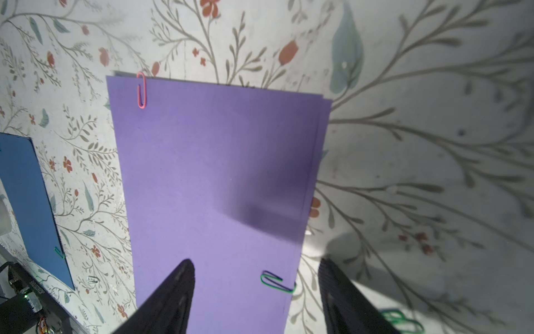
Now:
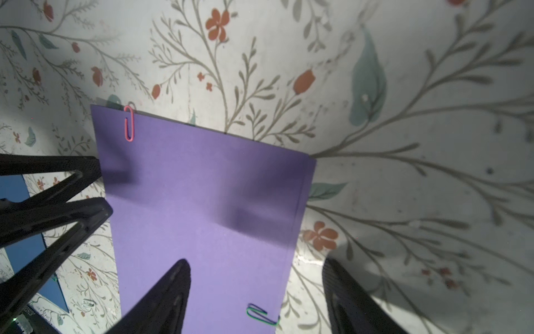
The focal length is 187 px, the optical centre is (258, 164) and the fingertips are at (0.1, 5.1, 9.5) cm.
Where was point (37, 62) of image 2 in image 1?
[52, 46]
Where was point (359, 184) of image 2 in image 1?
[340, 151]
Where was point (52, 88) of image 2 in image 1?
[64, 70]
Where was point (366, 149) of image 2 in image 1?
[345, 116]
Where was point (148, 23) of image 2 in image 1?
[149, 3]
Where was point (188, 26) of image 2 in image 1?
[184, 4]
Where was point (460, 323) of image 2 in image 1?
[437, 290]
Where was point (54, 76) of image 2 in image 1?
[66, 59]
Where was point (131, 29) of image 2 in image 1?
[134, 10]
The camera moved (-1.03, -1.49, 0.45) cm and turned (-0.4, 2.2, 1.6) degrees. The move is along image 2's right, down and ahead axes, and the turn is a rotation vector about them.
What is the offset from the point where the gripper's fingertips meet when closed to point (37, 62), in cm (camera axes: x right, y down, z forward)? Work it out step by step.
Match in image 1: (52, 46)
Lens distortion: small, but non-square pixels can throw off triangulation
Depth ≈ 14.6 cm
Right of the camera ≈ -17.3 cm
Down from the camera ≈ -7.4 cm
From the fingertips = (right, down, depth) - fingertips = (-17.3, -7.4, 14.6) - (0.1, 5.1, 9.5) = (-17.4, -12.5, 5.1) cm
Between the fingers? no
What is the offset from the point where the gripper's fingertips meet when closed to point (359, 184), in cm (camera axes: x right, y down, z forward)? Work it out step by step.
Match in image 1: (340, 151)
Lens distortion: small
Without the rotation = (340, 151) rotated by (0.4, -2.2, -1.6) degrees = (331, 148)
Parallax in y = 148 - 184 = -36 px
Pixels from centre = 148 - 164 = -16 px
Depth = (focal length · move down - pixels from centre · move ahead) / parallax = (187 · (-1.49) - (-16) · 0.45) / (-36) = (-278.63 - (-7.2)) / (-36) = -271.43 / (-36) = 7.5 cm
Right of the camera = (x - centre x) · depth / focal length = (359 - 258) · 7.5 / 187 = 4.1 cm
Down from the camera = (y - centre y) · depth / focal length = (184 - 164) · 7.5 / 187 = 0.8 cm
From the fingertips = (right, down, depth) - fingertips = (4.1, 0.8, 7.5) - (0.1, 5.1, 9.5) = (4.0, -4.3, -2.0) cm
Between the fingers? no
